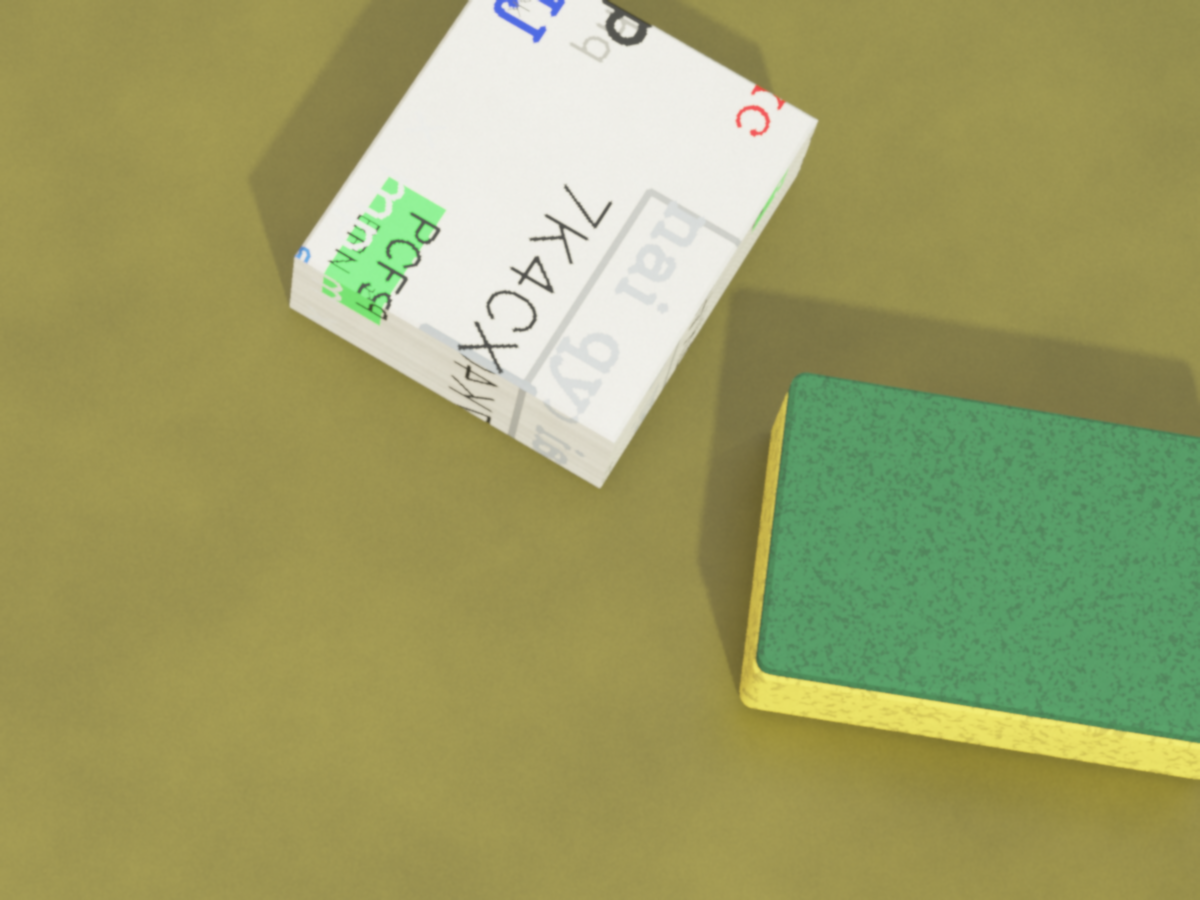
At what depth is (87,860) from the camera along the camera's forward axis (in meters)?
0.773

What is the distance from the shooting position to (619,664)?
2.623 ft

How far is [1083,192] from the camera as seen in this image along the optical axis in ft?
2.785

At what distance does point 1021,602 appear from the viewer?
30.83 inches

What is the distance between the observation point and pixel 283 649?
0.793 meters

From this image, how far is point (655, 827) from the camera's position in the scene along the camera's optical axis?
78.8 centimetres

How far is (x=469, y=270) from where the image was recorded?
79.7 centimetres

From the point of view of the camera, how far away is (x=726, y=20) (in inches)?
33.62

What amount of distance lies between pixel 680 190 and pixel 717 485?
6.1 cm

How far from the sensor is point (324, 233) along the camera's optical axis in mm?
796

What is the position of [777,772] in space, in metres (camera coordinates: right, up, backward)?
(0.035, -0.064, -0.795)

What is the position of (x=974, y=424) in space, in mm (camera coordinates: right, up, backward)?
(75, 5, -796)

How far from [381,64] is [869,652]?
169 mm

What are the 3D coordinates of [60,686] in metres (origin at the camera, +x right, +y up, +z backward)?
(-0.106, -0.046, -0.785)

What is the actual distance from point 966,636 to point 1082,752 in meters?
0.038

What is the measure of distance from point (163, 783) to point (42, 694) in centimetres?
3.0

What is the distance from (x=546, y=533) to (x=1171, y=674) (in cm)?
12.8
